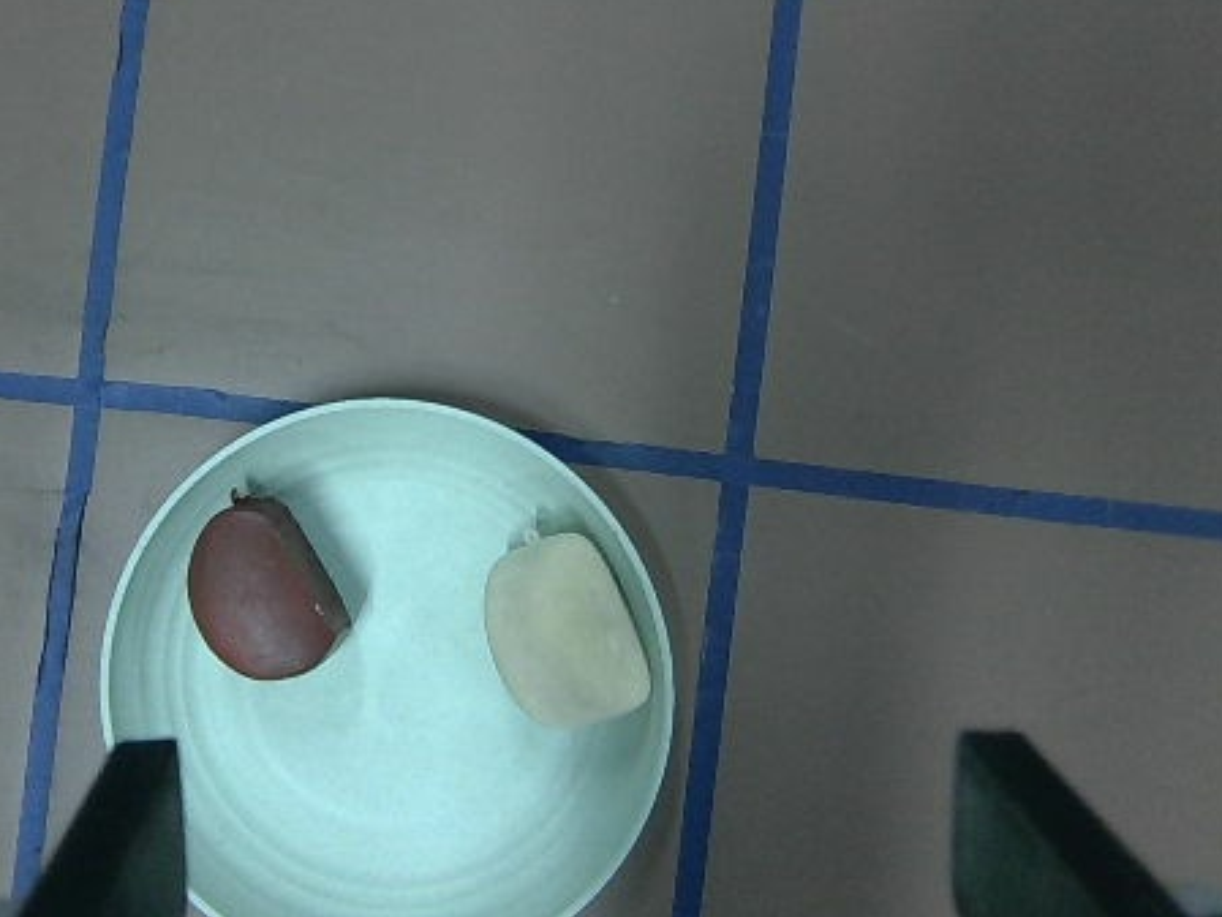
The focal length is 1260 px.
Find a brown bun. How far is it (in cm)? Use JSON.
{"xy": [262, 589], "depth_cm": 43.0}
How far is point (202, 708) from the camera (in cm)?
46.5
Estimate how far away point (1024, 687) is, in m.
0.45
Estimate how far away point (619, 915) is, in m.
0.46
